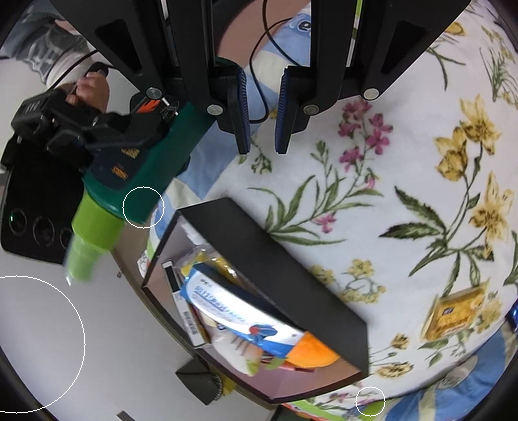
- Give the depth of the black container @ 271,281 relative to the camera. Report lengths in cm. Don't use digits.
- twenty-one centimetres
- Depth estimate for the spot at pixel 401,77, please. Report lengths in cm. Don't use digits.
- eighteen centimetres
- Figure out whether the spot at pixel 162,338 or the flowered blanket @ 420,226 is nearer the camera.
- the flowered blanket @ 420,226
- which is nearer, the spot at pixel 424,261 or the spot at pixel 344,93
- the spot at pixel 344,93
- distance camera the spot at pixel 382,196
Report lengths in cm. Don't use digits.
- twenty-two centimetres
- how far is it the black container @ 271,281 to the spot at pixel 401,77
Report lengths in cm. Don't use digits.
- thirty-one centimetres
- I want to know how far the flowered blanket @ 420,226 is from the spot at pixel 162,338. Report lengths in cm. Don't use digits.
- one hundred ninety-one centimetres
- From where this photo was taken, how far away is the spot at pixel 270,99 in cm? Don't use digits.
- twenty-six centimetres
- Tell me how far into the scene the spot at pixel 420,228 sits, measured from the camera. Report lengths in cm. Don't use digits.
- twenty centimetres
